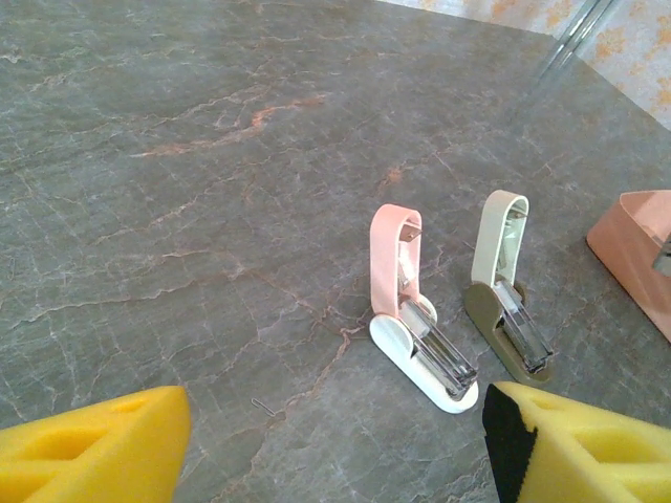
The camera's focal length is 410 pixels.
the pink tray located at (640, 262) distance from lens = 0.311 meters
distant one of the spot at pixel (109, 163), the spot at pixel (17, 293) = the spot at pixel (109, 163)
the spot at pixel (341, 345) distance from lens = 0.216 meters
